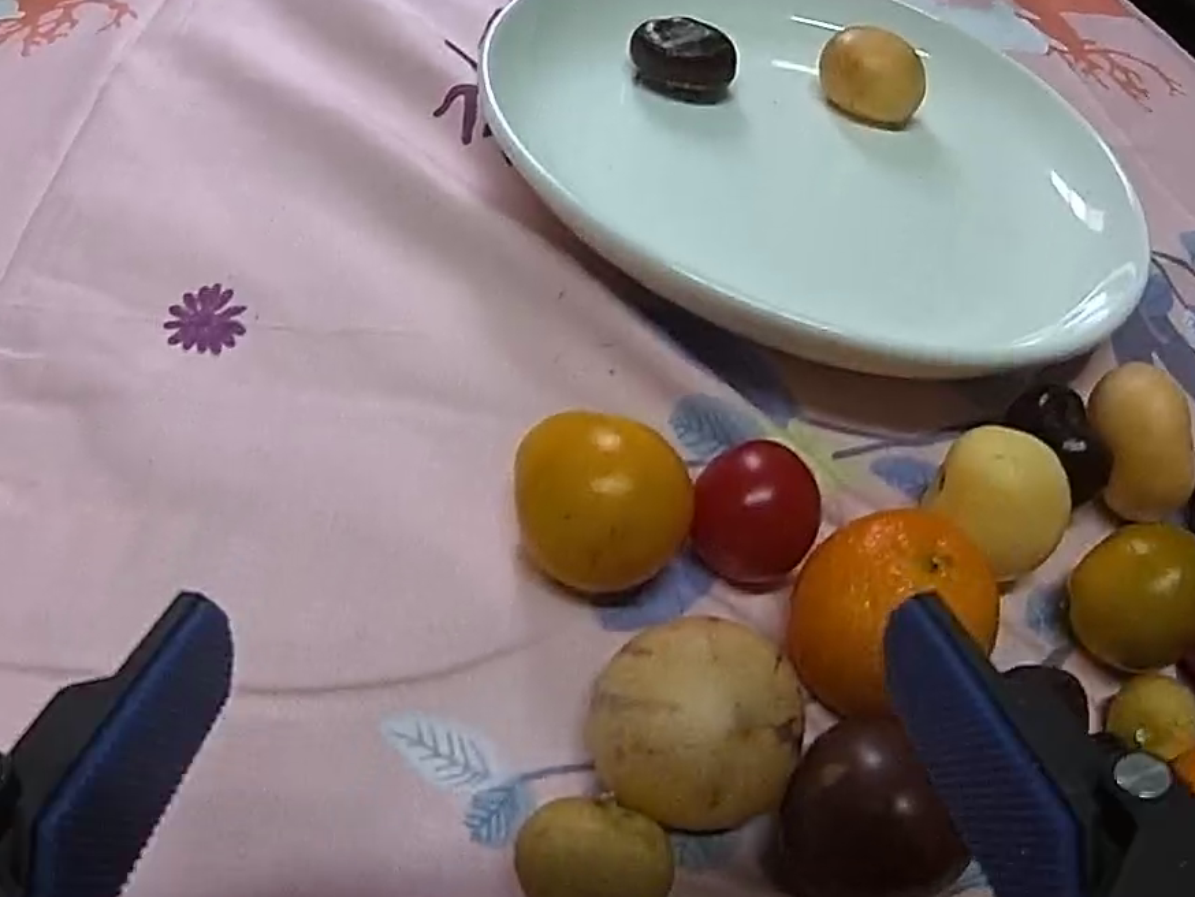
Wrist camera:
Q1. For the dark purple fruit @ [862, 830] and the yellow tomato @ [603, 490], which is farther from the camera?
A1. the yellow tomato

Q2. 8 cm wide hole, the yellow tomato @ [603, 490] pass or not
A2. yep

